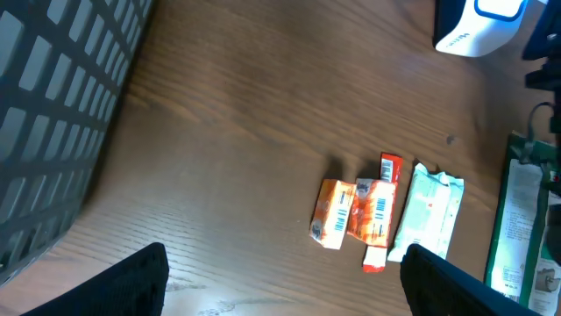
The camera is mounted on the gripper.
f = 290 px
So how far away from us is point <230, 200> in this picture?
(A) 0.607 meters
(B) 1.083 meters
(C) 0.340 meters
(D) 1.934 meters
C
How far away from the viewer does point <48, 88> sit?
(A) 0.284 meters
(B) 0.153 meters
B
For this image, determine the depth of point <124, 107>.
(A) 1.048 meters
(B) 0.576 meters
(C) 0.317 meters
C
Give the depth of point <259, 51> relative to the camera.
(A) 0.352 meters
(B) 0.164 meters
(C) 0.076 meters
A
If you measured straight from point <48, 88> to point <230, 200> with a ruler, what would you get?
(A) 0.024 meters
(B) 0.104 meters
(C) 0.217 meters
(D) 0.050 meters
C
Estimate the distance between the camera and point <521, 295>.
(A) 0.235 meters
(B) 0.411 meters
B
Depth order question: does point <145, 304> come after point <121, 22> going away from the camera?
(A) No
(B) Yes
A
Measure the straight-line distance from point <521, 295> to point <145, 304>.
(A) 0.532 meters
(B) 1.080 meters
A
